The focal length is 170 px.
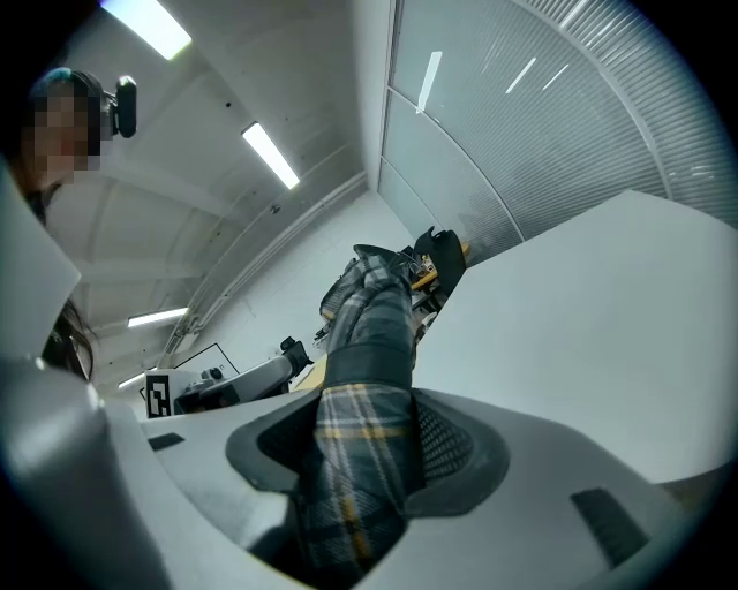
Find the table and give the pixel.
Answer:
(623, 301)

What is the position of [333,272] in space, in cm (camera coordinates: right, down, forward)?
(-70.6, -55.3, 337.5)

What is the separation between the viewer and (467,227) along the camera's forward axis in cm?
162.4

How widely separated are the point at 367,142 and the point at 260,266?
112.97 inches

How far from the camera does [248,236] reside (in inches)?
114.40

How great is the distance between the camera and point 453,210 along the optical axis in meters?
1.634

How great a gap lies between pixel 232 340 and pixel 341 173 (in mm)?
4475

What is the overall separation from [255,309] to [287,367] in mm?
4129

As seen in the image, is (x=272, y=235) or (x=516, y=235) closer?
(x=516, y=235)

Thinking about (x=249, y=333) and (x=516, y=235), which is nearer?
(x=516, y=235)

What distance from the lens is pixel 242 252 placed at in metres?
3.104

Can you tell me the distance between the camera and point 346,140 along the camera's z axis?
7.461 ft

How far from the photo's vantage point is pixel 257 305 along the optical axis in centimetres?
347.1

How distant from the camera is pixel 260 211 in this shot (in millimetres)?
2927

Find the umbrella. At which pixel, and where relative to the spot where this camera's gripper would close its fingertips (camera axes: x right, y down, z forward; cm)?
[370,335], offset (0.8, -3.4, -1.2)

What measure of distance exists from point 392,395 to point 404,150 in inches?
90.13

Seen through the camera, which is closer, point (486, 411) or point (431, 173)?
point (486, 411)

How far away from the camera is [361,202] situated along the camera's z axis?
3229 mm

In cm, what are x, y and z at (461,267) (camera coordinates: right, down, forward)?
(60.2, -21.3, 105.2)
